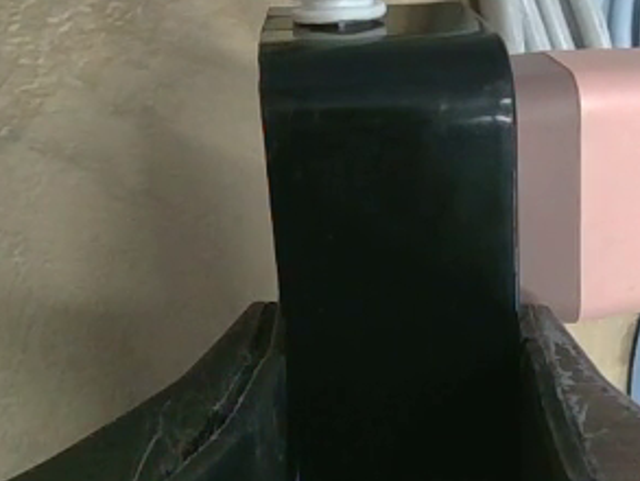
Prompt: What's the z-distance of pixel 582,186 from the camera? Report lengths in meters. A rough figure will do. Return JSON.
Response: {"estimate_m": 0.14}

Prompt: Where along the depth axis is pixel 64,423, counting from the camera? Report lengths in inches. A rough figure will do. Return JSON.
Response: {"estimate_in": 7}

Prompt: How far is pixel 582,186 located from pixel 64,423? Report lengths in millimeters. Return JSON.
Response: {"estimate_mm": 100}

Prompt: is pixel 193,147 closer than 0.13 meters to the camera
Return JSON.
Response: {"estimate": false}

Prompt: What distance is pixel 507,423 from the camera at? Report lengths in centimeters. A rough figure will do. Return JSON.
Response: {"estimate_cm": 12}

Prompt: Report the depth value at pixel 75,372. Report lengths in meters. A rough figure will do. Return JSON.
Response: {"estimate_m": 0.18}

